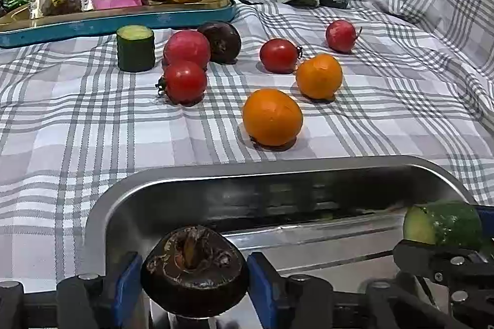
Before I do anything, I need to know how wide the cucumber stub located at (134, 39) is. In cm, please. Leave out the unit.
=> 3.3
